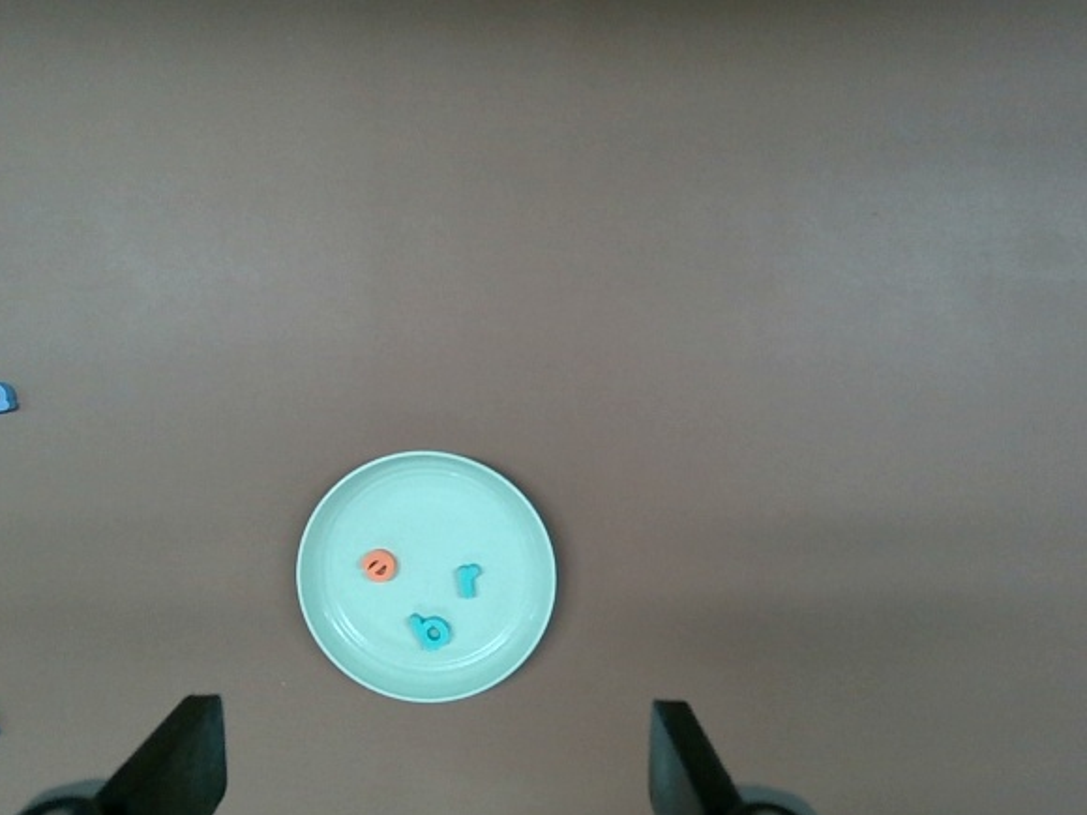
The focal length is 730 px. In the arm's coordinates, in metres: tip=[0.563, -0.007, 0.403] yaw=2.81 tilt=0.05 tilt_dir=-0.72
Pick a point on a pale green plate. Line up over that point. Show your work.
Pale green plate: pixel (439, 510)
Where the gripper would land: (497, 483)
Offset right in the image ~ -0.046 m
Offset up in the image ~ -0.023 m
Image right, in the arm's axes = (cos(yaw), sin(yaw)) = (cos(2.81), sin(2.81)) = (-0.946, 0.326)
Image up, in the arm's axes = (-sin(yaw), cos(yaw)) = (-0.326, -0.946)
Move = offset right * image right + offset up * image up = -0.046 * (-0.946, 0.326) + (-0.023) * (-0.326, -0.946) = (0.051, 0.007) m
Target = tip + move = (0.563, -0.007) + (0.051, 0.007) = (0.614, 0.000) m
Distance to move = sqrt(0.051**2 + 0.007**2) = 0.051 m
Lined up to begin with (within 0.02 m)? 0.051 >= 0.02, so no
